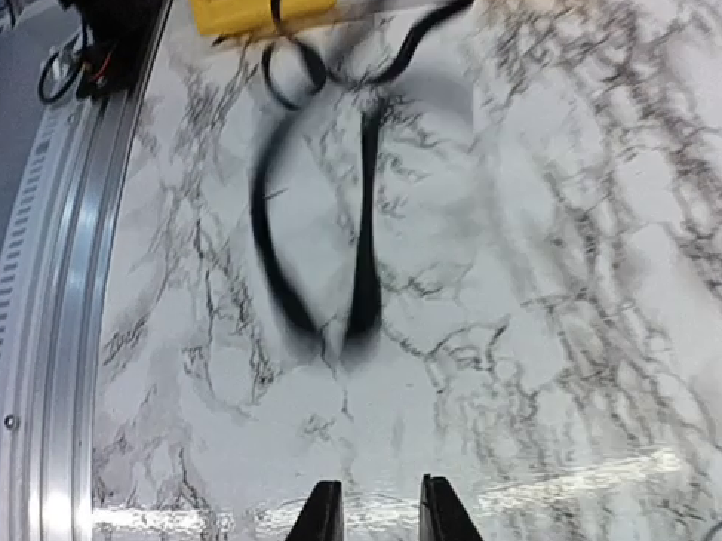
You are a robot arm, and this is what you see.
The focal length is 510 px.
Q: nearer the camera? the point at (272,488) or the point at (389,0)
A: The point at (272,488).
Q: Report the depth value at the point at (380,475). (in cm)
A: Around 24.2 cm.
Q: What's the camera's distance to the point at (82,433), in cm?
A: Around 28.1 cm.
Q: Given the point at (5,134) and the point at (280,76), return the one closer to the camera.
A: The point at (280,76).
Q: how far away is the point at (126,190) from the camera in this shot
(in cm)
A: Around 35.7 cm.
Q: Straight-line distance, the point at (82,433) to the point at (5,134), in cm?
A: Around 35.2 cm.
